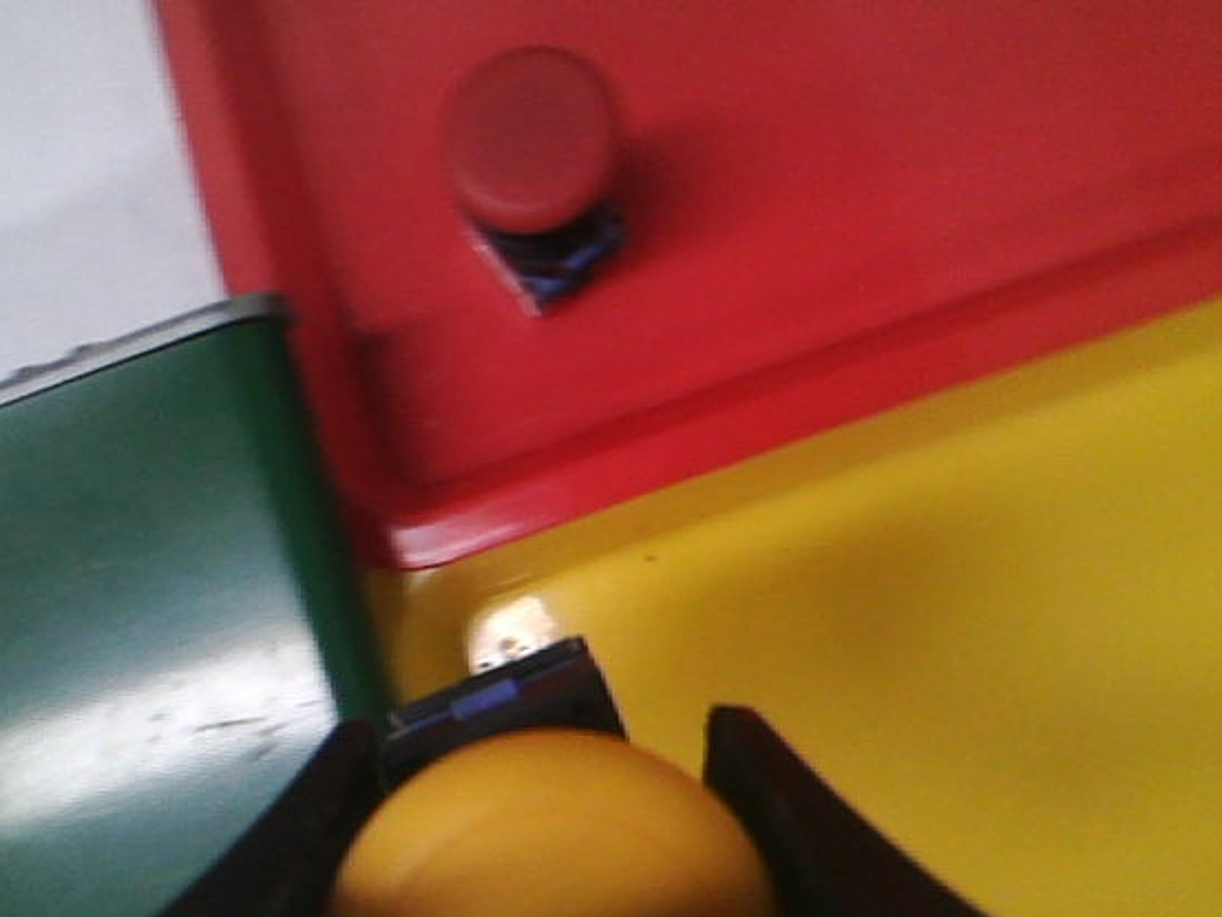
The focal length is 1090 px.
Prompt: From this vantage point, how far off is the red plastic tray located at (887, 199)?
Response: 0.296 m

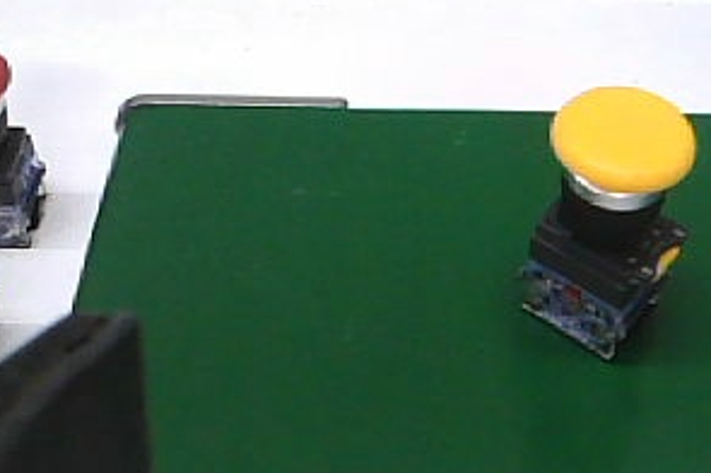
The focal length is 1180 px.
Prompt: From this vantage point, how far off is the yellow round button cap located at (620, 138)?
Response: 0.297 m

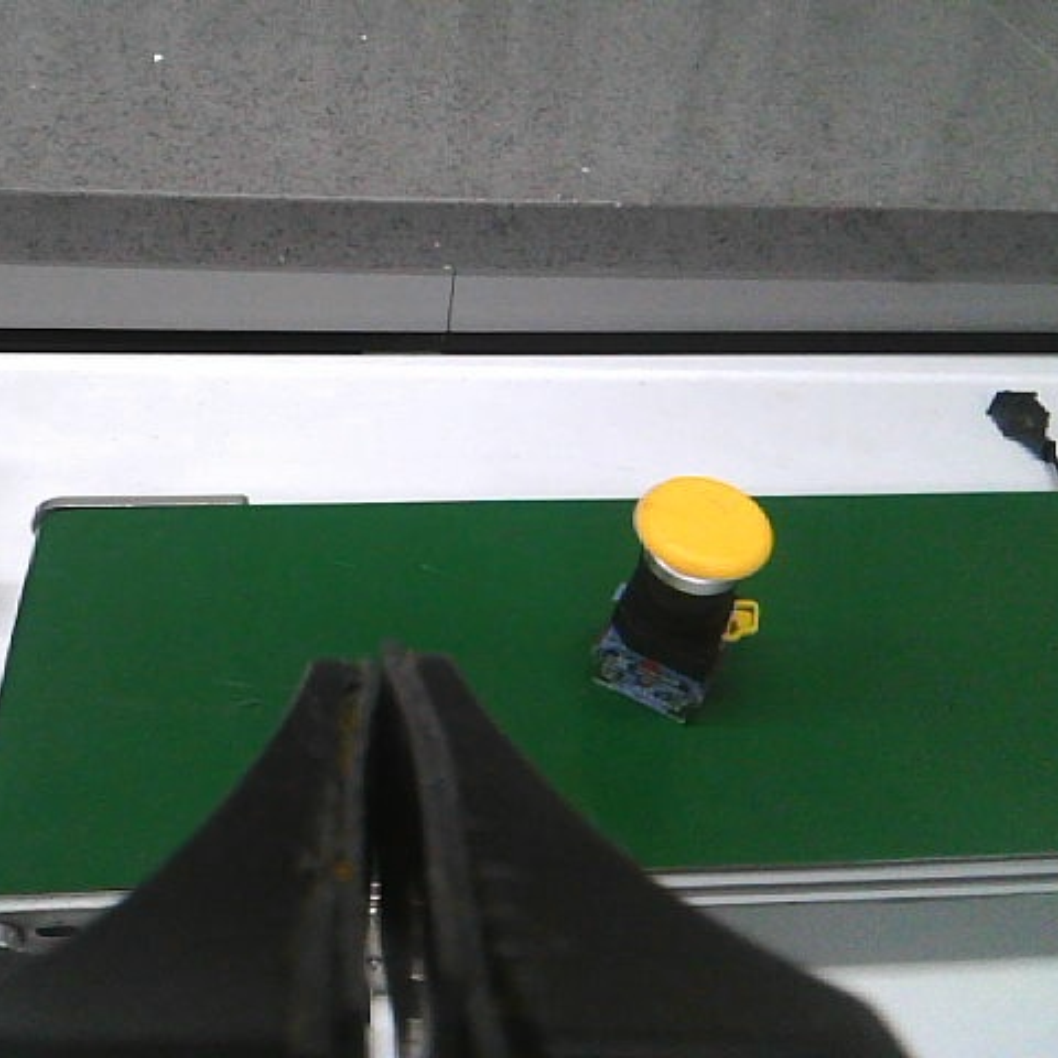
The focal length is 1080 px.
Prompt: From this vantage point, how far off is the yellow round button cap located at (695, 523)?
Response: 0.315 m

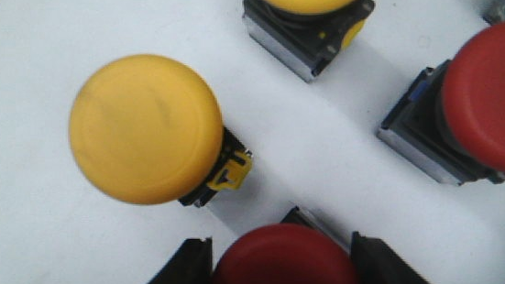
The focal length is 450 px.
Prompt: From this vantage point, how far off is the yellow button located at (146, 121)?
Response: 0.111 m

